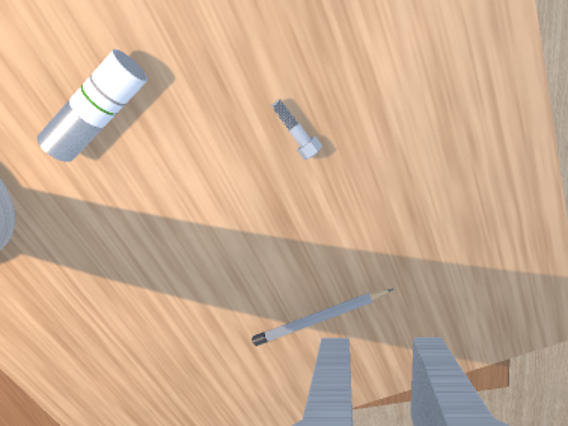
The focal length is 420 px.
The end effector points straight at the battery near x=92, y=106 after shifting 14.6cm to the left and 8.0cm up.
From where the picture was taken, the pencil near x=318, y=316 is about 31.3cm away.
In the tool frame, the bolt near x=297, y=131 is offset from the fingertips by 3.6cm to the left, 6.7cm up and 15.8cm forward.
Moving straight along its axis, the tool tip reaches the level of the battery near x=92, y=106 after 13.9cm.
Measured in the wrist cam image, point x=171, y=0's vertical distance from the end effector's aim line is 13.4cm up.
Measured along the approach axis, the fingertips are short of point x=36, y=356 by 19.7cm.
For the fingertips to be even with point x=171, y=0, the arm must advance 15.0cm.
